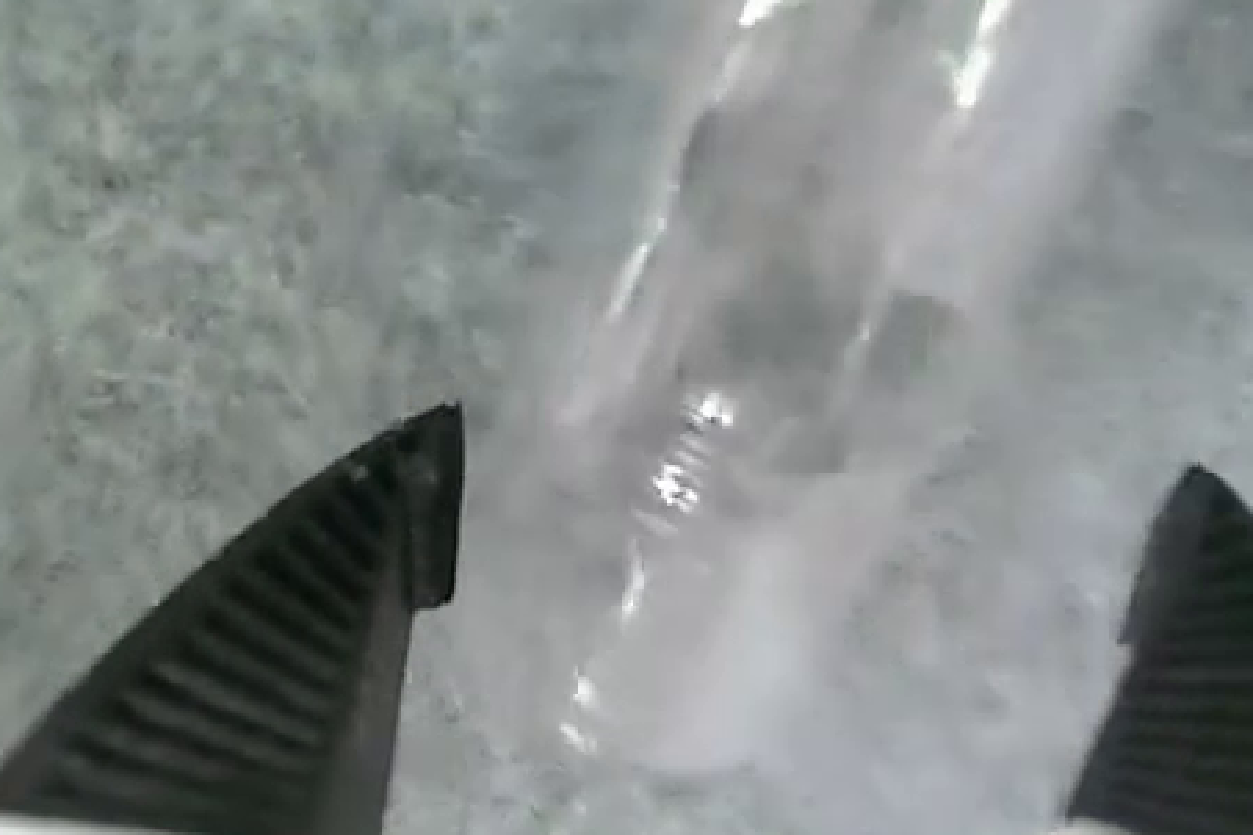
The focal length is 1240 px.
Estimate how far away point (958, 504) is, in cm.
15.5
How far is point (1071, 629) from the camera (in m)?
0.16
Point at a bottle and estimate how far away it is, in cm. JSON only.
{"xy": [914, 9], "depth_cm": 13.2}
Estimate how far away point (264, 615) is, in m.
0.09
